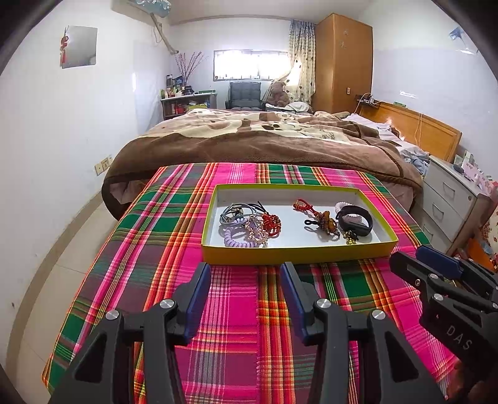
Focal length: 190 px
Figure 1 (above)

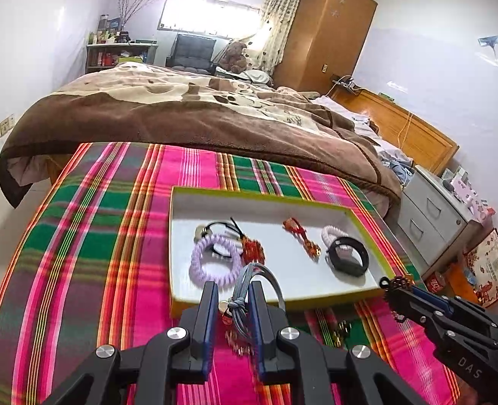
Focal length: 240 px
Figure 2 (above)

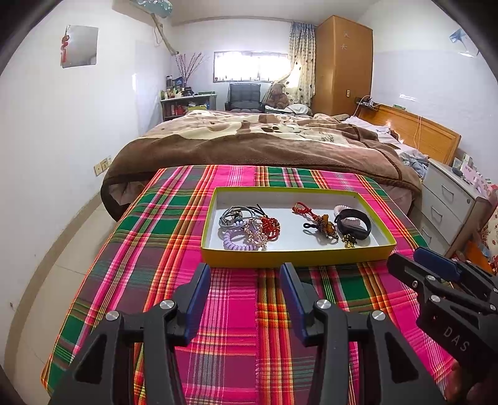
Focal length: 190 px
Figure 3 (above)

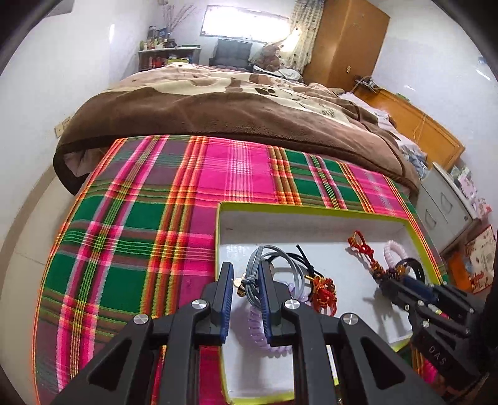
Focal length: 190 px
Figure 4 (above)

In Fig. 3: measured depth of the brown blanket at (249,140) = 33.9 inches
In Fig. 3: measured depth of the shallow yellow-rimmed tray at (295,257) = 8.7 inches
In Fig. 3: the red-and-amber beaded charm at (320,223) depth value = 10.7 inches
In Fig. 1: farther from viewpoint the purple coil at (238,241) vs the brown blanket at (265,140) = The brown blanket
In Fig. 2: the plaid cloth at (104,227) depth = 8.8 inches
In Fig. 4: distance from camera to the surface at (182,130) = 19.7 inches
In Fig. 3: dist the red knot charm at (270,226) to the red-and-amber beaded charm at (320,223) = 3.0 inches
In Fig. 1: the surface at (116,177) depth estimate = 28.6 inches
